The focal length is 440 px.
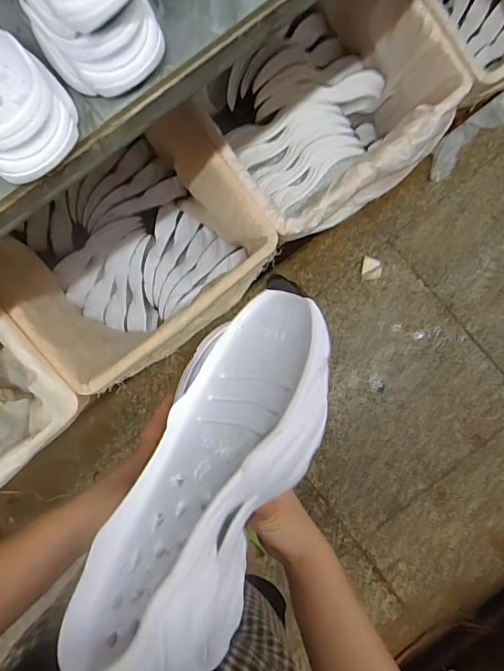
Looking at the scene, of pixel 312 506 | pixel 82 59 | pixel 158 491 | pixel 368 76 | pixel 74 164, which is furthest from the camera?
pixel 312 506

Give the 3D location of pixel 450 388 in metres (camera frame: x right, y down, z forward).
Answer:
(0.554, 0.149, 1.241)

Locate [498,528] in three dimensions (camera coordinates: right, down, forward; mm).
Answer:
(660, 521, 1175)

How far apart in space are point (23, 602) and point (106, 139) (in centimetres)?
39.0

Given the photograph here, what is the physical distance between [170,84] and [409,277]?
3.454 feet

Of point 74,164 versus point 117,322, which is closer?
point 74,164

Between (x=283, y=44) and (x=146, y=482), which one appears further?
(x=283, y=44)

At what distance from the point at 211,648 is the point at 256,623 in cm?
41.2

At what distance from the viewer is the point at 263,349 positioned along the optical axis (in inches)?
12.09

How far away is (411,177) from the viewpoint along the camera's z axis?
4.380 ft

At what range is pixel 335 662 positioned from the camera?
0.352m

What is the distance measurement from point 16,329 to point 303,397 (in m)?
0.673

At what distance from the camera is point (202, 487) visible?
0.283 m

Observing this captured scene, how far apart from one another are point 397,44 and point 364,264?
545 mm

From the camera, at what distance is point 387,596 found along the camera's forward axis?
116.3 centimetres

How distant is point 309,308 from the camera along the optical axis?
0.281 metres

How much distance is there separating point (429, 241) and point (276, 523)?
3.738 feet

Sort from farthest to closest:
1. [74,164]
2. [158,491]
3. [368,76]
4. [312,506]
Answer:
[312,506], [368,76], [74,164], [158,491]

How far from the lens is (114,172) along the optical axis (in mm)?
1088

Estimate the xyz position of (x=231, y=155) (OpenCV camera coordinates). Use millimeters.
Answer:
(-37, -322, 812)

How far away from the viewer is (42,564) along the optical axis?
0.352m

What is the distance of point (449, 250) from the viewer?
1.304 m
